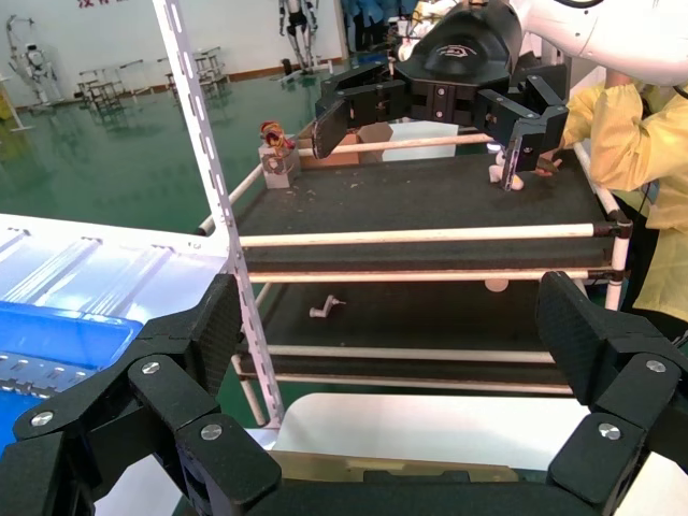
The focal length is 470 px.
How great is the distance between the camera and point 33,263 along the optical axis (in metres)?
0.667

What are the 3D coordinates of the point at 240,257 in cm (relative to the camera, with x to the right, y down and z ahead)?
(-15.6, -0.1, 71.5)

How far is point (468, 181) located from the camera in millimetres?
1560

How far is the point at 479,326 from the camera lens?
1.642m

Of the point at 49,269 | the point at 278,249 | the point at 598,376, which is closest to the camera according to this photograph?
the point at 598,376

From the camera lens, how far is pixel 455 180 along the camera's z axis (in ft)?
5.160

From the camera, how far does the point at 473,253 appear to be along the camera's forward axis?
1191 millimetres

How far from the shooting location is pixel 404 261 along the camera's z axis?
120.3 cm

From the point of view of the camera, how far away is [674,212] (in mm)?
1182

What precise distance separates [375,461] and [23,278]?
1.824 ft

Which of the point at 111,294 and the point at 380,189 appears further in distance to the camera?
the point at 380,189

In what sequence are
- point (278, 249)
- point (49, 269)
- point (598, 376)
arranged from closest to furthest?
point (598, 376), point (49, 269), point (278, 249)

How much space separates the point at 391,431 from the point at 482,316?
40.29 inches

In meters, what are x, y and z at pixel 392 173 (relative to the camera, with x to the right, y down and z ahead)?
(0.178, -0.304, 1.687)

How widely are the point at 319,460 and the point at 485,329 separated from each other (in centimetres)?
107.6

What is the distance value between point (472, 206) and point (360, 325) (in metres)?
0.586

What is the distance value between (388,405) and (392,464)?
136 mm

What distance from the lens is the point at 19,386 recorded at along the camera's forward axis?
0.457 metres

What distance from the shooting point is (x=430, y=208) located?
4.627 feet

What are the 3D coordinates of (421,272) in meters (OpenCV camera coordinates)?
(0.203, 0.038, 1.207)

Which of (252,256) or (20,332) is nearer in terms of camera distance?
(20,332)

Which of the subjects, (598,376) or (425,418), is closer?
(598,376)

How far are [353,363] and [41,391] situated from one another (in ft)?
3.886
